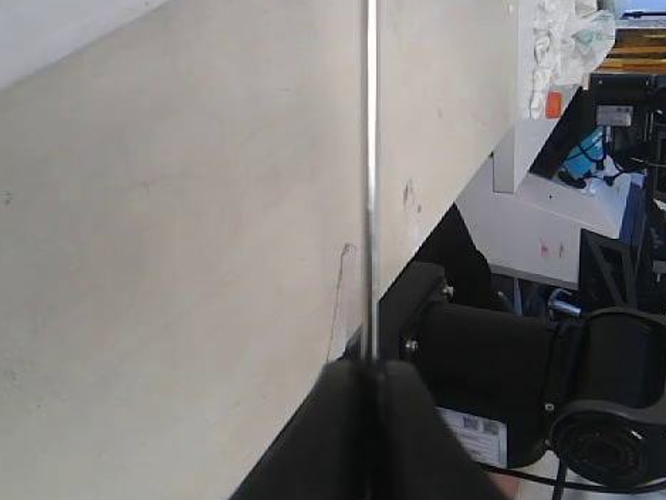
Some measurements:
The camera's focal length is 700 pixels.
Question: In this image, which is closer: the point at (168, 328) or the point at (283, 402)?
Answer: The point at (168, 328)

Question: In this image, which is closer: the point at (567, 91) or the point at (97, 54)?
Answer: The point at (97, 54)

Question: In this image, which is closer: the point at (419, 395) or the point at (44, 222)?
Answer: The point at (419, 395)

